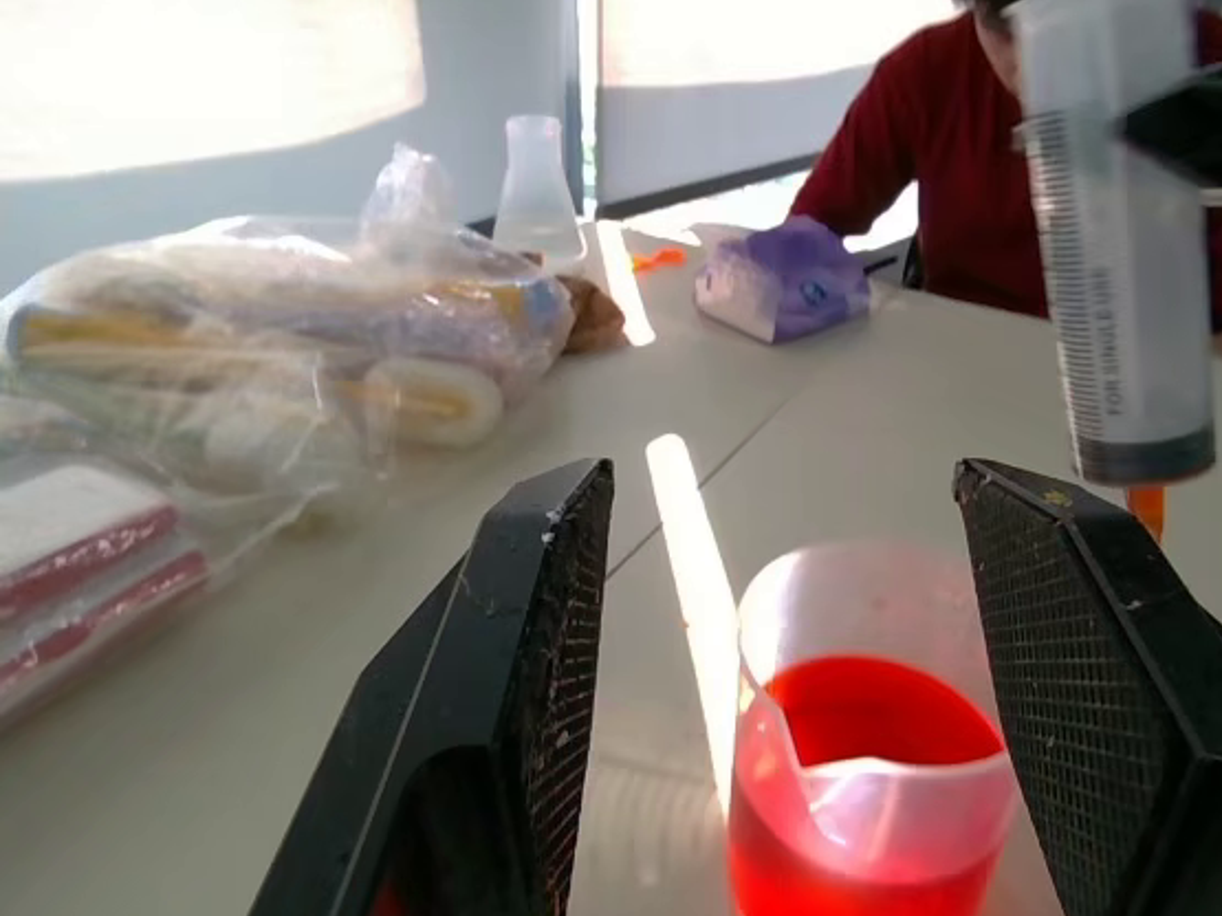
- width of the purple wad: 9 centimeters
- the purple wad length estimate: 14 centimeters
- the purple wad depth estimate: 68 centimeters
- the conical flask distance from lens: 77 centimeters
